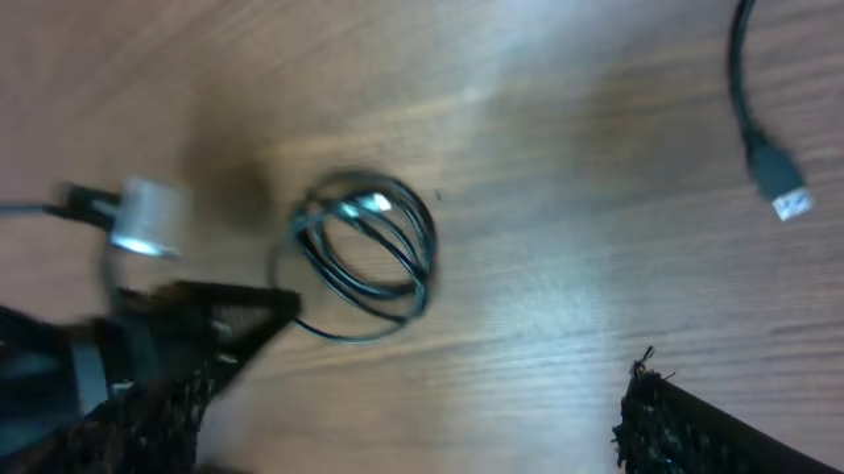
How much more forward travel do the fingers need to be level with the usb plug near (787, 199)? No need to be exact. The usb plug near (787, 199): 12 centimeters.
